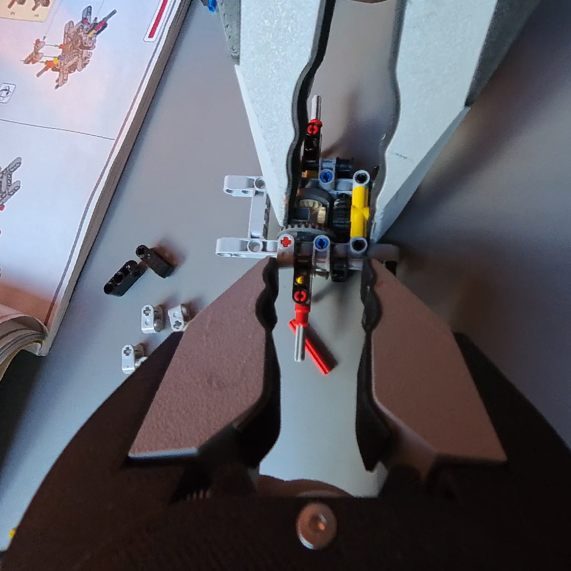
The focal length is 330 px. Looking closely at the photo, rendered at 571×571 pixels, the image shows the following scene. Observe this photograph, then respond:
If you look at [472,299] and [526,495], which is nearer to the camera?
[526,495]

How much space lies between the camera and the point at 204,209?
20.1 centimetres

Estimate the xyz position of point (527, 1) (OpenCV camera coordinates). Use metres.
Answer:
(0.066, -0.077, 0.086)

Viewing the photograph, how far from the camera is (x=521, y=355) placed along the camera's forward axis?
5.23 inches

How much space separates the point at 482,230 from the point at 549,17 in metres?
0.117

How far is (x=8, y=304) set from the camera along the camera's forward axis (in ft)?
0.744

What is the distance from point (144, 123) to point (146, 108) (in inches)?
0.40

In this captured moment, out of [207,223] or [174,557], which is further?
[207,223]

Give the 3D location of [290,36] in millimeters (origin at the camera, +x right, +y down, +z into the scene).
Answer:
(2, -77, 106)

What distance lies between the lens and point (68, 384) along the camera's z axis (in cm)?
20.5

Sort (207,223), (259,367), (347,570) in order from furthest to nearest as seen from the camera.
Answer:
(207,223)
(259,367)
(347,570)

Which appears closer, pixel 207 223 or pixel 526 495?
pixel 526 495

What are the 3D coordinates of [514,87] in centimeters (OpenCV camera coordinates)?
(11.5, -9.9, 15.7)

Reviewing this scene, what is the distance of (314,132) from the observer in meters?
0.160

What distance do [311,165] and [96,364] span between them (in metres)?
0.162

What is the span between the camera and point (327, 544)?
47 mm

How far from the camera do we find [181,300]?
7.62 inches

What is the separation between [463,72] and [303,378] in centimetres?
13.6

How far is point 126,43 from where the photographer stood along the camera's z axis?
0.245 meters

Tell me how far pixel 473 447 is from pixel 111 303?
20.2 centimetres

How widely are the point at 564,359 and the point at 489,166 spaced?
9.5cm

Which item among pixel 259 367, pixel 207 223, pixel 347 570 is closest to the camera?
pixel 347 570

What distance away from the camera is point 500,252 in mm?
144
